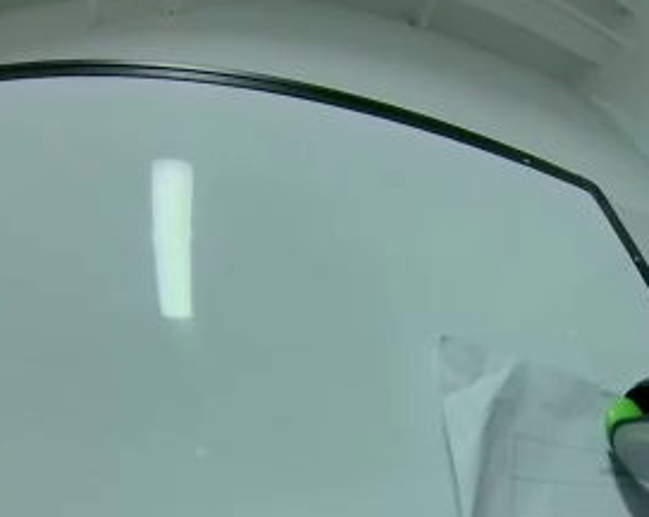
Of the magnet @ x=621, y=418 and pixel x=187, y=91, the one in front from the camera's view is the magnet @ x=621, y=418.
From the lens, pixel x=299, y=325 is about 12.2 cm away.
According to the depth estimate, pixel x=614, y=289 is 18.8 cm from the camera.
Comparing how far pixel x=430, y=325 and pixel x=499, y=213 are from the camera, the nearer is pixel x=430, y=325.
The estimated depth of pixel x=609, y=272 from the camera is 19.9 cm.
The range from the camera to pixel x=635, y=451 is 9.0 cm.
